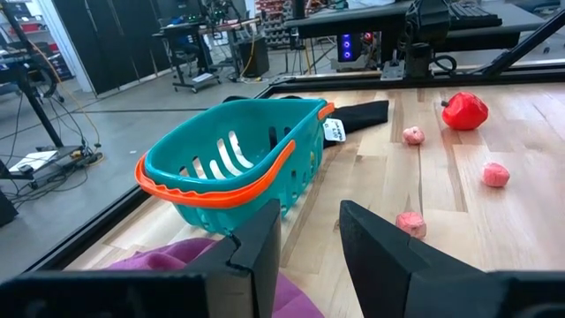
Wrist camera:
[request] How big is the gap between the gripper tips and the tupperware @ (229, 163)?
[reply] 12.7 inches
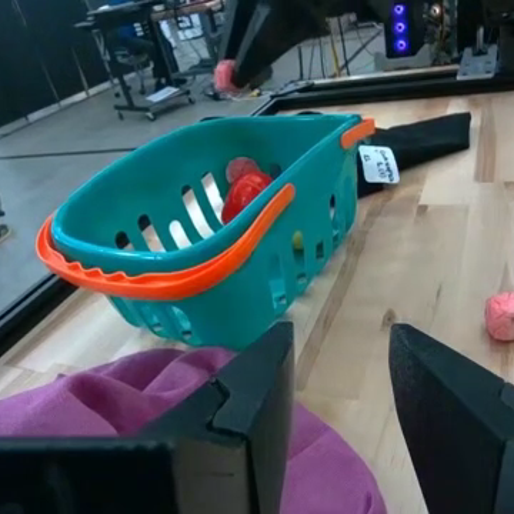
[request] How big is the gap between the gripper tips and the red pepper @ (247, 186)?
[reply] 12.0 inches
